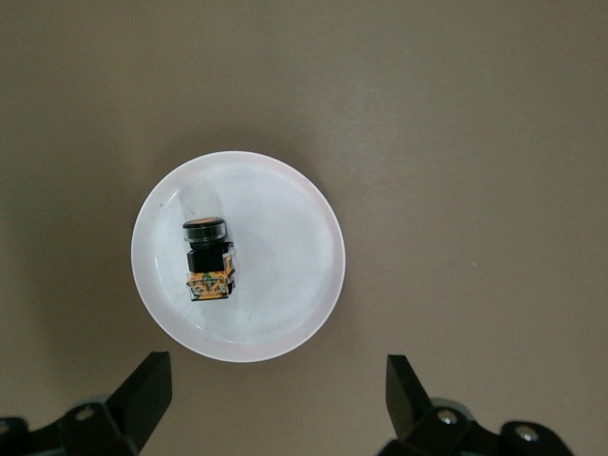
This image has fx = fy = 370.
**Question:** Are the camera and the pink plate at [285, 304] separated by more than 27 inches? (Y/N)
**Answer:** N

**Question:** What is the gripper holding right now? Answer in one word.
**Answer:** Nothing

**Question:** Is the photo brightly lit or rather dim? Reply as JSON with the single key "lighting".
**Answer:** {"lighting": "rather dim"}

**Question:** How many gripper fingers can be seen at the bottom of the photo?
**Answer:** Two gripper fingers can be seen.

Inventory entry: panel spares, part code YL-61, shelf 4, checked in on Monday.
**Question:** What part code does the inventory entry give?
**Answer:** The part code given is YL-61.

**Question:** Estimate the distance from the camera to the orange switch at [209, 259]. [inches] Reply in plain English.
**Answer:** The camera is 11.8 inches from the orange switch at [209, 259].

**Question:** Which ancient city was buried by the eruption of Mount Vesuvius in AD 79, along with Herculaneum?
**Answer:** Pompeii

